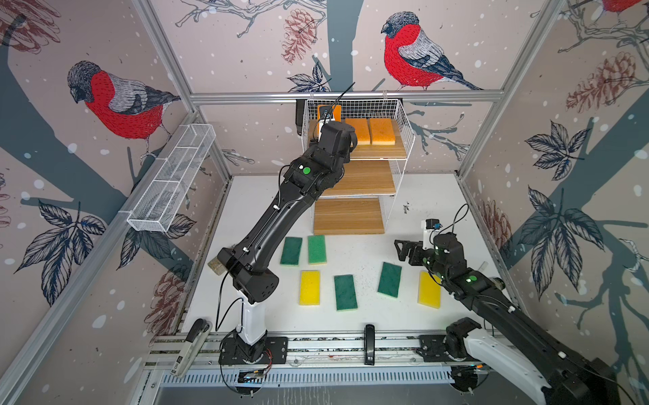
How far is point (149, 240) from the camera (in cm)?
76.2
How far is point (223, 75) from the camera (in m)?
0.91
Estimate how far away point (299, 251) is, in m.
0.95
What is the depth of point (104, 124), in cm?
62.5
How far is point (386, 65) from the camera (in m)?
0.90
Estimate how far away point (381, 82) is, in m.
0.94
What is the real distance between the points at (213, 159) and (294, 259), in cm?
63.2
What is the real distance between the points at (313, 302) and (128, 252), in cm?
56.8
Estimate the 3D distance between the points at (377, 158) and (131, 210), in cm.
67.9
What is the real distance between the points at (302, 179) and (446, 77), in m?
0.78
